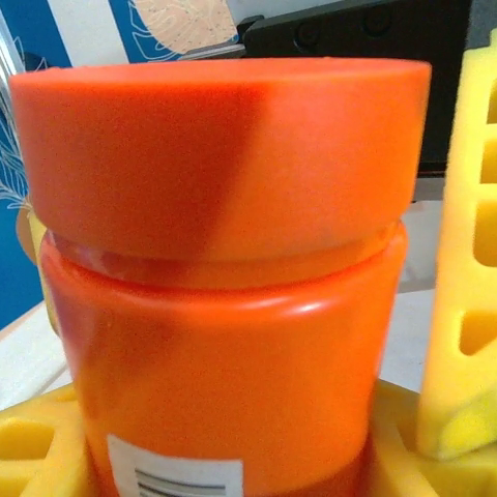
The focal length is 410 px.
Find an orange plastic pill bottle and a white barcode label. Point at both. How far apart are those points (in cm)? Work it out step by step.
Orange plastic pill bottle: pixel (220, 201), depth ~ 4.0 cm
White barcode label: pixel (144, 473), depth ~ 5.9 cm
Gap across the image ~ 3.9 cm
Depth gap = 5.9 - 4.0 = 1.9 cm
Total distance = sqrt(gap across the image**2 + depth gap**2) = sqrt(3.9**2 + 1.9**2) = 4.3 cm
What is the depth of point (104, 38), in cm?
69.1
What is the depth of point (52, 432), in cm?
6.7
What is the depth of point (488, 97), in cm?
6.6
